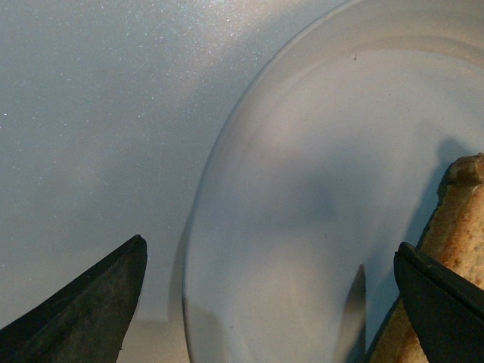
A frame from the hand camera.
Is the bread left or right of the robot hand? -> Right
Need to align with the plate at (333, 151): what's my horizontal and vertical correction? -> 2.6 cm right, 2.4 cm up
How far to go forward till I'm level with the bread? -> ~0.6 cm
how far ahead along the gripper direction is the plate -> ~2.7 cm
